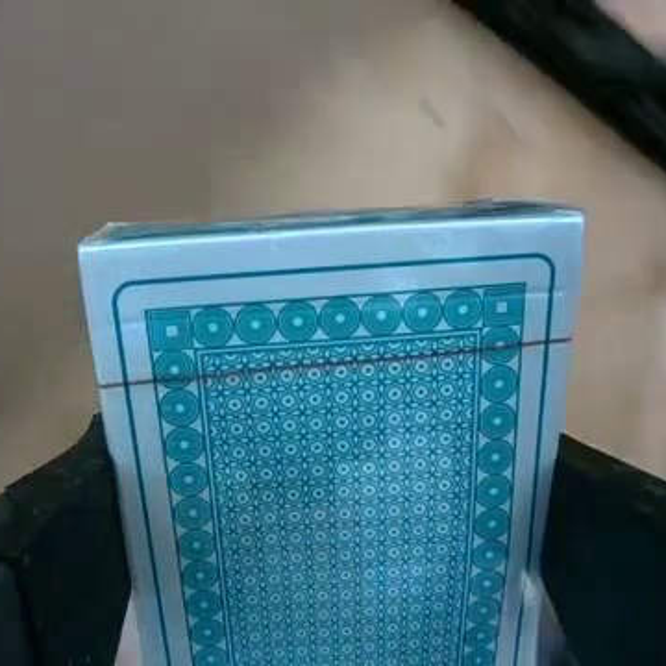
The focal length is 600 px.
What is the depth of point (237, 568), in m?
0.09
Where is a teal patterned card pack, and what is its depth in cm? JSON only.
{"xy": [324, 444], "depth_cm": 8.6}
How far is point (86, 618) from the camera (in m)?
0.07
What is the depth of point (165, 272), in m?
0.08
